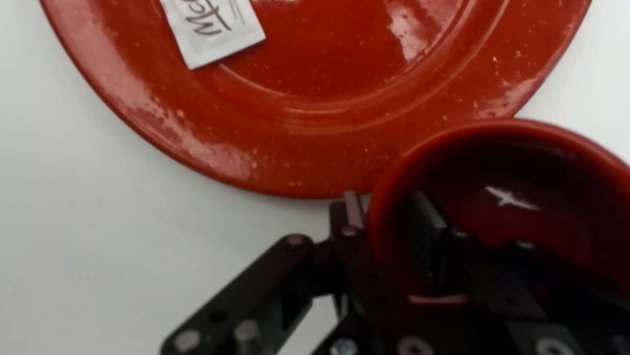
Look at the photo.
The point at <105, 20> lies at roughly 0.174 m from the camera.
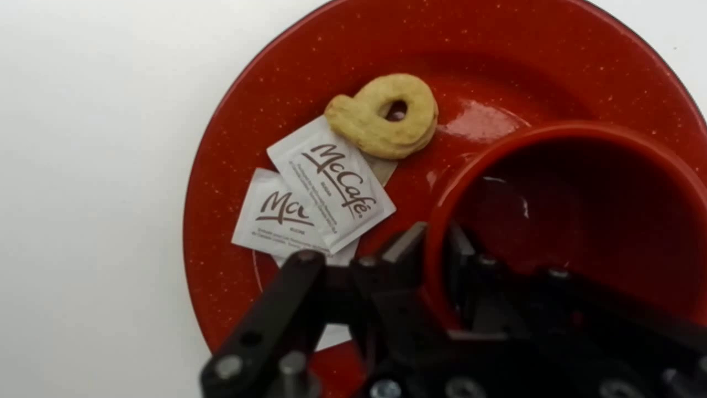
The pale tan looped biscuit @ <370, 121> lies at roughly 0.199 m from the camera.
